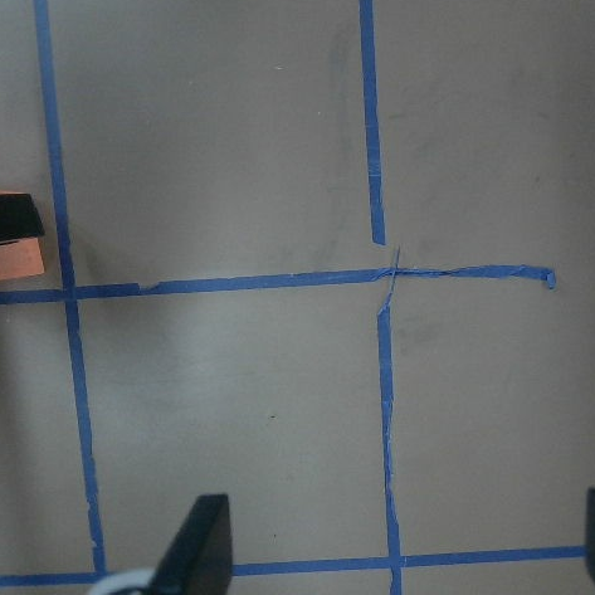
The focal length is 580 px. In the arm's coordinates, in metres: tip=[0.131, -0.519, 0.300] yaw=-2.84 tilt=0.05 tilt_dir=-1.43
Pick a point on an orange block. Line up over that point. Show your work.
Orange block: pixel (15, 261)
Spot straight below the gripper: (376, 349)
Error right in the picture ≈ -0.258 m
Error up in the picture ≈ 0.076 m
Picture right, in the arm's axes = (cos(yaw), sin(yaw)) = (cos(-2.84), sin(-2.84)) = (-0.955, -0.297)
Picture up, in the arm's axes = (-sin(yaw), cos(yaw)) = (0.297, -0.955)
Move = error right · picture right + error up · picture up = -0.258 · (-0.955, -0.297) + 0.076 · (0.297, -0.955) = (0.269, 0.004) m
Target = tip + move = (0.131, -0.519) + (0.269, 0.004) = (0.400, -0.515) m
Distance to move = √(0.269² + 0.004²) = 0.269 m
Lined up already (within 0.02 m)? 0.269 ≥ 0.02, so no
